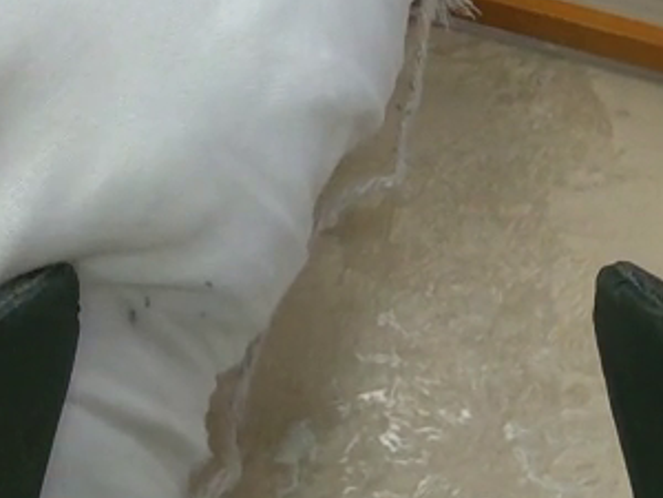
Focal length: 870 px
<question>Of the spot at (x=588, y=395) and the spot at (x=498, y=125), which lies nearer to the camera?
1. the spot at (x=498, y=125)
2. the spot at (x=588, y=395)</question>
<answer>2. the spot at (x=588, y=395)</answer>
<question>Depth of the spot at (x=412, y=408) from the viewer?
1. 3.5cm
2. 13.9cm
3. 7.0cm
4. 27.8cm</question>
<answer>4. 27.8cm</answer>
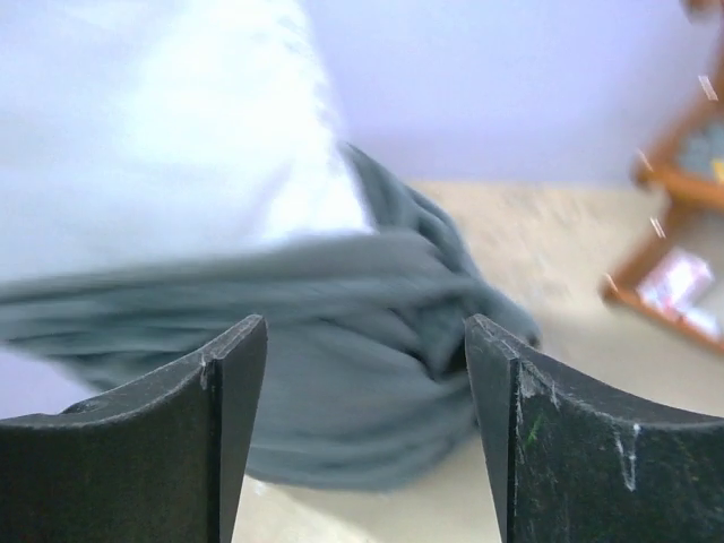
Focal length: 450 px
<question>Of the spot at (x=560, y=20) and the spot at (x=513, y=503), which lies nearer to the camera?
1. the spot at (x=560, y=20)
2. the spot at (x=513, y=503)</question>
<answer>2. the spot at (x=513, y=503)</answer>
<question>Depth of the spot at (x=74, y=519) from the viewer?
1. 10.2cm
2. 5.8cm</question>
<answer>2. 5.8cm</answer>
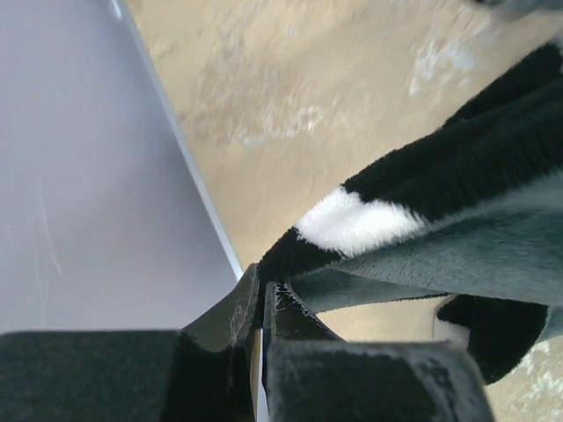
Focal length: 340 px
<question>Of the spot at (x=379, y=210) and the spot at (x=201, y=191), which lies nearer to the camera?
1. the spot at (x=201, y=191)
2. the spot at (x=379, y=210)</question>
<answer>2. the spot at (x=379, y=210)</answer>
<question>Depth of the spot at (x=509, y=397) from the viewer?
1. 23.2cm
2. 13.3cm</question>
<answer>1. 23.2cm</answer>
